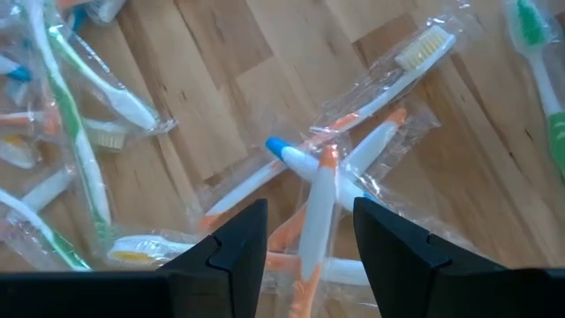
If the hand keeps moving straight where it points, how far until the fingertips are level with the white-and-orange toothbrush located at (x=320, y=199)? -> About 4 cm
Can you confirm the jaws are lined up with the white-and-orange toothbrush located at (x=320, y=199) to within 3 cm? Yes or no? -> Yes
